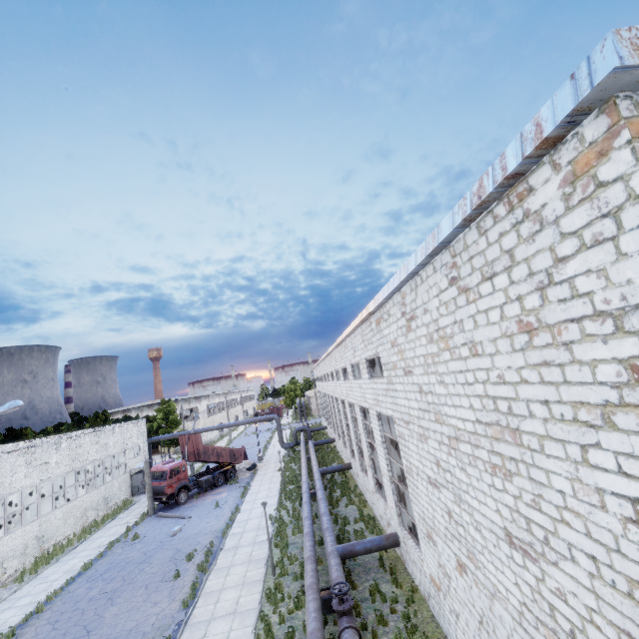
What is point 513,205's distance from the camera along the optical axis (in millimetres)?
4523

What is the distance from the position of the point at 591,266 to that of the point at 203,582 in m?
20.4

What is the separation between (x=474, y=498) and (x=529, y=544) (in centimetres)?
164

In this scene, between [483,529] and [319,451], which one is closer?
[483,529]

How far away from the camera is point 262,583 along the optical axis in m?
14.9

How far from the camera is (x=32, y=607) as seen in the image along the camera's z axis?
54.9ft

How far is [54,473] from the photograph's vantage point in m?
25.1

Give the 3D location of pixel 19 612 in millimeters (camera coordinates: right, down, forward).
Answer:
(-15480, 15119, 16484)

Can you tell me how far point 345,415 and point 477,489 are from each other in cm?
2192

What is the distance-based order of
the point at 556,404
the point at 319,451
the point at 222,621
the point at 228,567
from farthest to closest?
the point at 319,451, the point at 228,567, the point at 222,621, the point at 556,404

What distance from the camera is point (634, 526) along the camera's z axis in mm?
3545

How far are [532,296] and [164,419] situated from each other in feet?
168

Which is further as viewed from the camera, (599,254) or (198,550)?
(198,550)

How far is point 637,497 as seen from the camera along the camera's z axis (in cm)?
346

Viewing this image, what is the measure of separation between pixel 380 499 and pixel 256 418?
27597 mm

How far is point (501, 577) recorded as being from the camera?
6477 millimetres

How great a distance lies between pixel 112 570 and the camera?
62.8ft

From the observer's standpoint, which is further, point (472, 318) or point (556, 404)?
point (472, 318)

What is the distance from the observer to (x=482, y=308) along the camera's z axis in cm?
563

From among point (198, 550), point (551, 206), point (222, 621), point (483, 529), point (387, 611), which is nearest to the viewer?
point (551, 206)

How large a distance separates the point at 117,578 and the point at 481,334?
78.0 ft

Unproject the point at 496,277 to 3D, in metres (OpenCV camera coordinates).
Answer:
(2.85, -0.68, 5.13)

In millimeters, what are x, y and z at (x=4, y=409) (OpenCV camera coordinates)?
(-13580, 3895, 13773)
